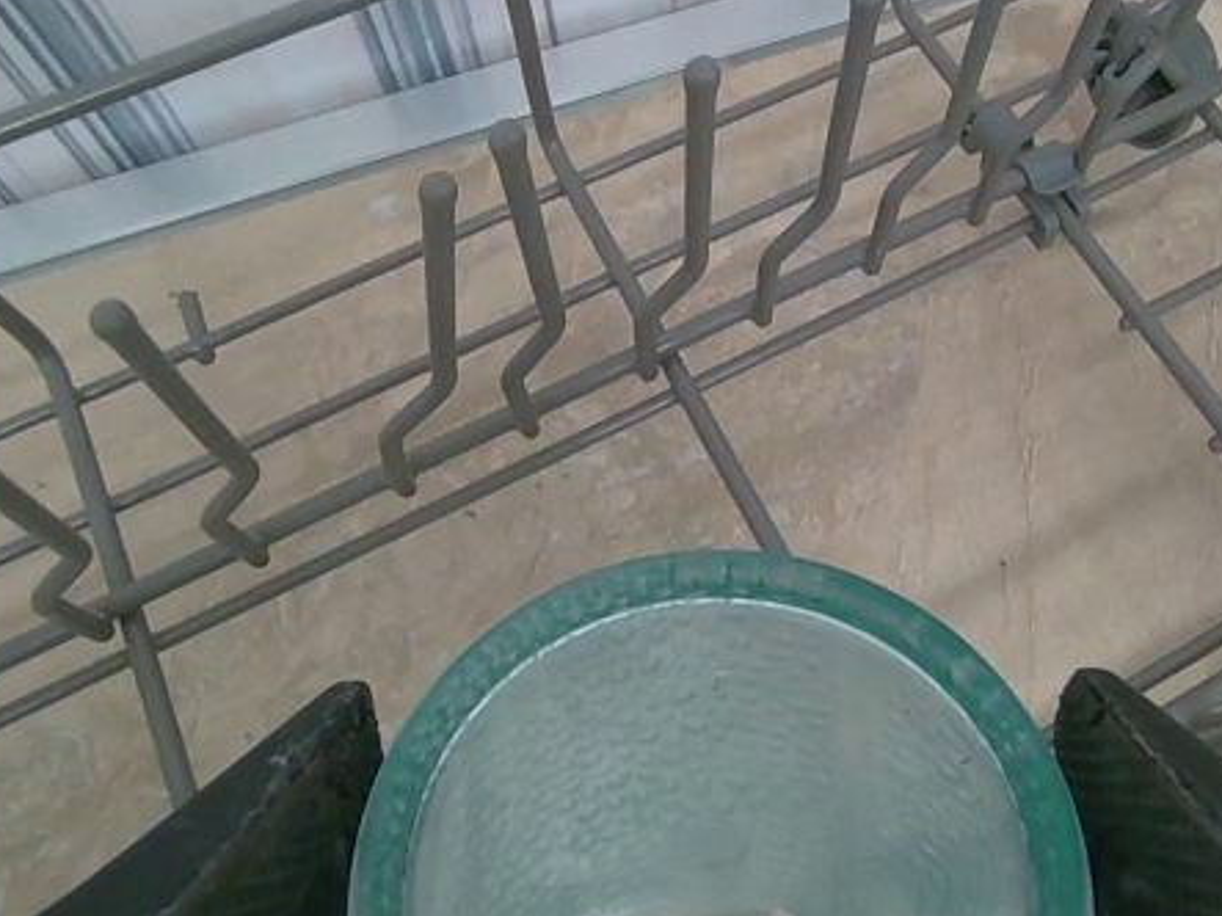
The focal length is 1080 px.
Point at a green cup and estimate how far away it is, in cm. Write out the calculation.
Position in the image: (721, 787)
Opposite edges: (373, 790), (1066, 790)
Apparent span = 1066 - 373 = 693 px
Actual span ≈ 5.2 cm
Distance = focal length × actual span / apparent span = 1080 × 5.2 / 693 = 8.1 cm
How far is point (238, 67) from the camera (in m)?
0.294
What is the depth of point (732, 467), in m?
0.203
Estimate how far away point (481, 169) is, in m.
0.282
